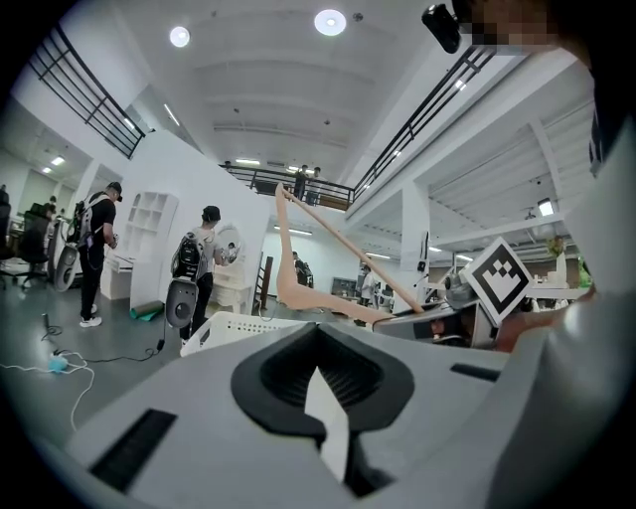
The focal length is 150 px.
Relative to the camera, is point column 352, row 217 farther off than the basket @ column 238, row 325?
Yes.
